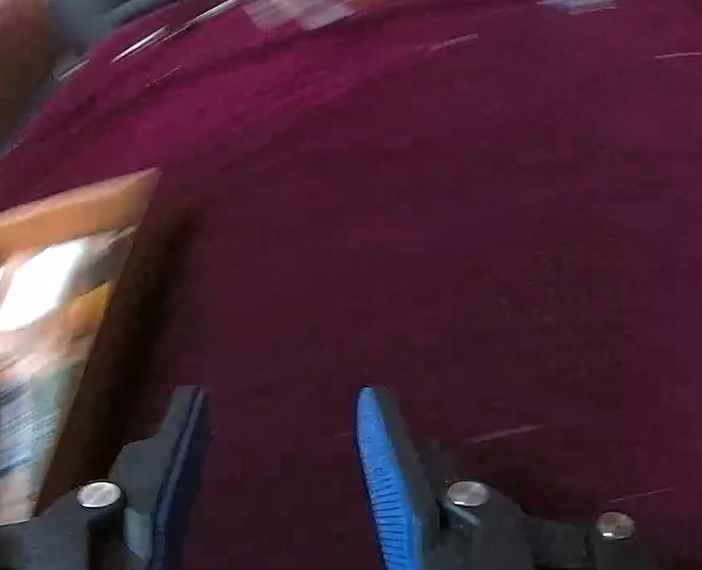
Input: what's the real distance the spot at (635, 316) to the spot at (339, 307)
Round it.
Output: 13 centimeters
Input: Range to the spot at (635, 316)? Round it.
Output: 18 centimeters
Input: Nearer to camera: the spot at (2, 25), or the spot at (401, 264)?
Output: the spot at (401, 264)
Input: How much distance separates the camera from the spot at (324, 413)? Round it.
Output: 19 centimeters
